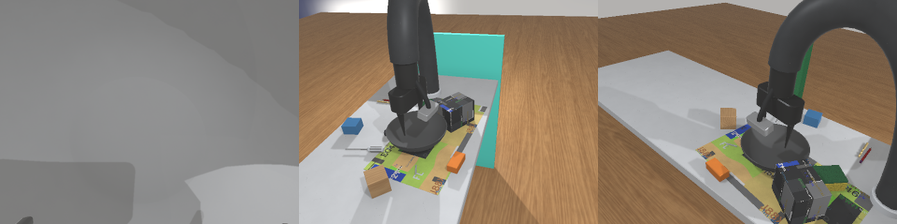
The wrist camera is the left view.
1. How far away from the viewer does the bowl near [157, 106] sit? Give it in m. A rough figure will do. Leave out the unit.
0.13
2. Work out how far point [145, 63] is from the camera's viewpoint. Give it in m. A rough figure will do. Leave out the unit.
0.12
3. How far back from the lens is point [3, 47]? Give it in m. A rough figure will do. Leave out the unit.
0.10
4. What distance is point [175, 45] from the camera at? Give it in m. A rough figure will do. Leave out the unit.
0.11
